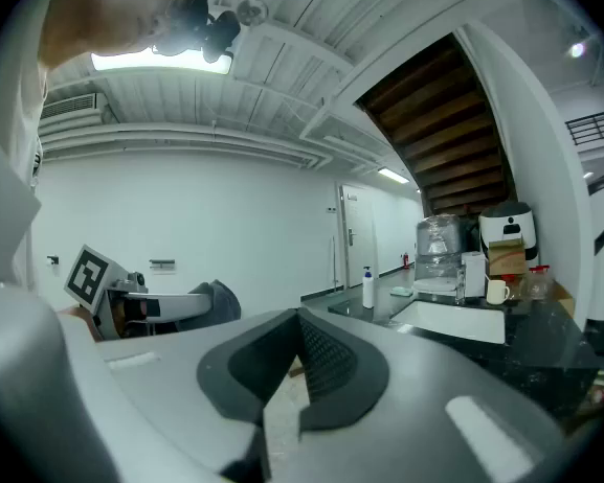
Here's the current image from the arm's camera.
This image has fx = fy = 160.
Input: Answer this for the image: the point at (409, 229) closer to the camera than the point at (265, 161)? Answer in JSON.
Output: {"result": false}
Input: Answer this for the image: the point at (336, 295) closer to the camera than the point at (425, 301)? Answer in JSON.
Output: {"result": false}
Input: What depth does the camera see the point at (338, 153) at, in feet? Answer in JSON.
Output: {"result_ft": 7.9}
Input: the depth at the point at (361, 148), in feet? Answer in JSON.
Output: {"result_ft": 7.1}
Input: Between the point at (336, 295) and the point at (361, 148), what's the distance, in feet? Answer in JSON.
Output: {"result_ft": 7.9}
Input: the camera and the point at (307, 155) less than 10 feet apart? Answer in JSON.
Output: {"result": true}
